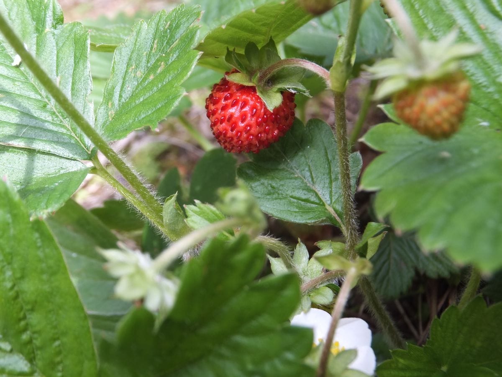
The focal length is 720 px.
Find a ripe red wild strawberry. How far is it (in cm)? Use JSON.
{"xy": [247, 117], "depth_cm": 12.3}
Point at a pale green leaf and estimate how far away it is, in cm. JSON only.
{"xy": [149, 72], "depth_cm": 12.6}
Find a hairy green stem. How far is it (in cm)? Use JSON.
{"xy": [192, 241], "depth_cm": 8.9}
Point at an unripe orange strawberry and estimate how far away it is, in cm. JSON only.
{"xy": [426, 84], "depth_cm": 8.7}
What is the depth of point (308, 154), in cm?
13.0
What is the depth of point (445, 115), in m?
0.087
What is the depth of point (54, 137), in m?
0.126
